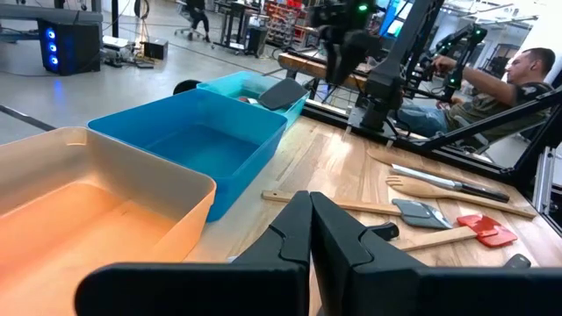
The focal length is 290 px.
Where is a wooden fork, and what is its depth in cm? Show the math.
Pixel: (408, 185)
Edges: (385, 180), (533, 217)
Size in pixels = sqrt((533 - 385)^2 + (217 - 180)^2) = 153 px
Actual size: about 29.2 cm
Distance from the camera = focal length * actual size / size in pixels = 290 * 29.2 / 153 = 55.3 cm
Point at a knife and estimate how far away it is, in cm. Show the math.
Pixel: (480, 191)
Edges: (392, 169), (508, 198)
Size in pixels = sqrt((508 - 392)^2 + (198 - 169)^2) = 120 px
Actual size: about 24.2 cm
Distance from the camera = focal length * actual size / size in pixels = 290 * 24.2 / 120 = 58.5 cm
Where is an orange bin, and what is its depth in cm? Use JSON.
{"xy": [104, 205], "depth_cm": 30.7}
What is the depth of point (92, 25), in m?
2.982
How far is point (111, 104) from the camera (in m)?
2.533
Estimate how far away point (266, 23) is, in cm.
463.8
